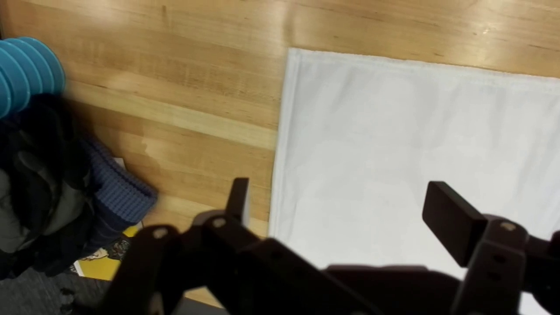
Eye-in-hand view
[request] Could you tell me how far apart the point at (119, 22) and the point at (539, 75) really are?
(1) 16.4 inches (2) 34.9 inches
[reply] 1
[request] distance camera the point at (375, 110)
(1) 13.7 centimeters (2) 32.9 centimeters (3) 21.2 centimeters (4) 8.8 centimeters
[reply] 2
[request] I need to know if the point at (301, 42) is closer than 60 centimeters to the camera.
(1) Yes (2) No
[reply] 1
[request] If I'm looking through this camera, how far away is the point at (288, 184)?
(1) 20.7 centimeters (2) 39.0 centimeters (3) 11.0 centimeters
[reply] 2
